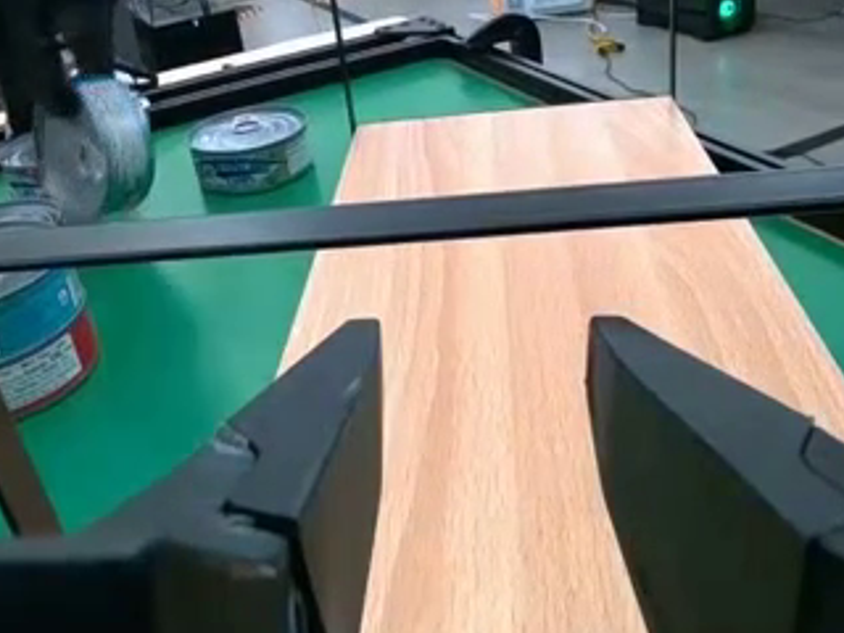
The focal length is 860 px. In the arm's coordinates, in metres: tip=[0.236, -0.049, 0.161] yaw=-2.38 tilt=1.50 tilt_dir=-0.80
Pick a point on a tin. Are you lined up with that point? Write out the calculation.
Tin: at (101, 146)
Spot straight below the gripper: below the image
Error right in the image: about -0.195 m
Error up in the image: about 0.371 m
Image right, in the arm's axes = (cos(yaw), sin(yaw)) = (cos(-2.38), sin(-2.38)) = (-0.724, -0.690)
Image up, in the arm's axes = (-sin(yaw), cos(yaw)) = (0.690, -0.724)
Move = error right * image right + error up * image up = -0.195 * (-0.724, -0.690) + 0.371 * (0.690, -0.724) = (0.397, -0.134) m
Target = tip + move = (0.236, -0.049) + (0.397, -0.134) = (0.633, -0.183) m
Distance to move = sqrt(0.397^2 + (-0.134)^2) = 0.419 m
Lined up (within 0.02 m)? 0.419 >= 0.02, so no
